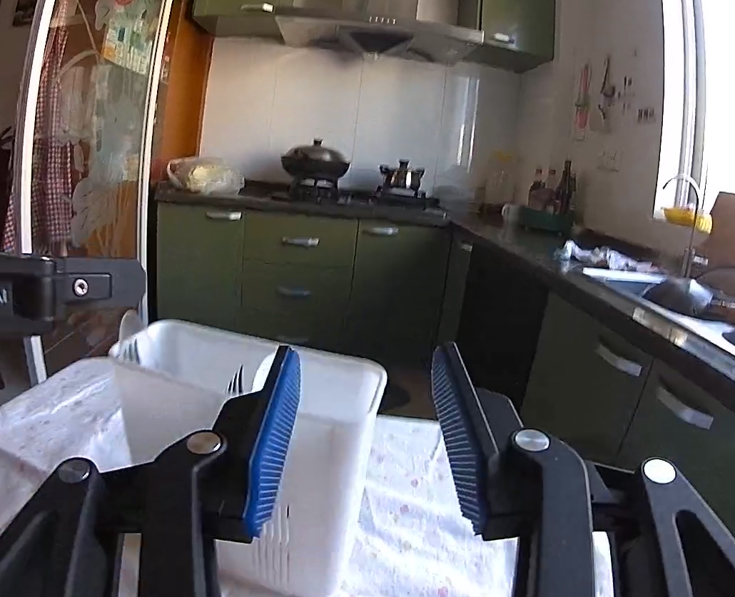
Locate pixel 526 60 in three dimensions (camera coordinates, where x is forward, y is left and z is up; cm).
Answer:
(188.0, -81.3, 117.8)

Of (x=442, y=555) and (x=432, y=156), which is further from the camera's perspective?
(x=432, y=156)

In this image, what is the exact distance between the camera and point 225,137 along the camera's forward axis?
2133 mm

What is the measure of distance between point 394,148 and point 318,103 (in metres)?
0.47

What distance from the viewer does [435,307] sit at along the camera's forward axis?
1914 millimetres

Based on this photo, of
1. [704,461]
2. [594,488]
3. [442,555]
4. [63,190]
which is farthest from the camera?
[63,190]

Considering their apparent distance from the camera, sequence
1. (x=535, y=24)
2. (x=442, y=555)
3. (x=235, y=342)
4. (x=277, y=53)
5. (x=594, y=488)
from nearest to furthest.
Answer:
(x=594, y=488)
(x=235, y=342)
(x=442, y=555)
(x=535, y=24)
(x=277, y=53)

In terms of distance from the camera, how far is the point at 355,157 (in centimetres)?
221.5

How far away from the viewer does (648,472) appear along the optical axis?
6.4cm

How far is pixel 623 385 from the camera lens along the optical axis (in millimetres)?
646

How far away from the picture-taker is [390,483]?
0.35 m

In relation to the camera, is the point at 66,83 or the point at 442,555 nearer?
the point at 442,555

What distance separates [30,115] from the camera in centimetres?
76.1

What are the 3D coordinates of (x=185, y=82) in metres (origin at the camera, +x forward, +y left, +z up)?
(1.800, 0.879, 1.021)

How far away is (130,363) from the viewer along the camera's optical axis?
188mm

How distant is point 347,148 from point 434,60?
0.67 m

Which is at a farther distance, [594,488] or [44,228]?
[44,228]

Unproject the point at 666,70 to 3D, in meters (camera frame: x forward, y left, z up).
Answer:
(1.104, -1.042, 0.749)

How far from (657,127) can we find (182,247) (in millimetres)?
1919

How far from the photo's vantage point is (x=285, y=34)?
1.79 metres

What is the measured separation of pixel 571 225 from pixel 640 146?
0.47 metres

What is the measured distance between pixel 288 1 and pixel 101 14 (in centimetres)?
109.0

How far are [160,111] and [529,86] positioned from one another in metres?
1.86
